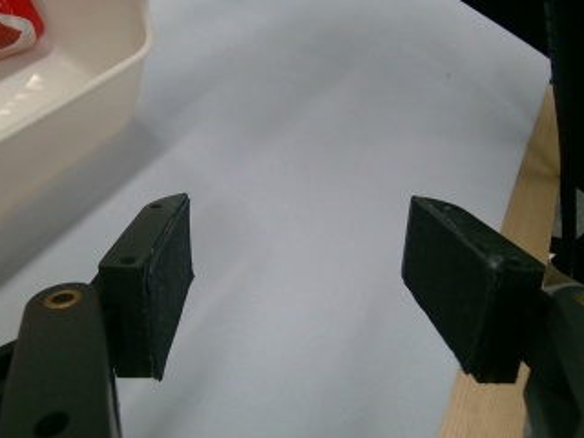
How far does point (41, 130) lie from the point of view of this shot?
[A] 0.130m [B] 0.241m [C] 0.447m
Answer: [A]
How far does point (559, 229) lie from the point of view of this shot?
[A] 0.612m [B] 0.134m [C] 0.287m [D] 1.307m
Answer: [C]
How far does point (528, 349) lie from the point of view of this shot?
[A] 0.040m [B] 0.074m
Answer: [B]
